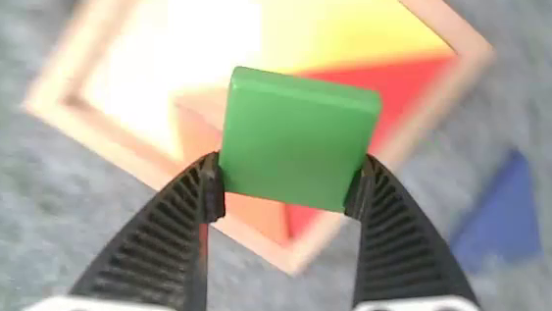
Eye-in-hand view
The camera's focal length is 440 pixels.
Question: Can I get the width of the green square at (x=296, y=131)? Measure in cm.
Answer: around 3.7 centimeters

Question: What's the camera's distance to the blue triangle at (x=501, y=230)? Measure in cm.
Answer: around 18.5 centimeters

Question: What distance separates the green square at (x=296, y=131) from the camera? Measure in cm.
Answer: around 11.4 centimeters

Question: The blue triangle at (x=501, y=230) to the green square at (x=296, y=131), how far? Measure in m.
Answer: around 0.121 meters

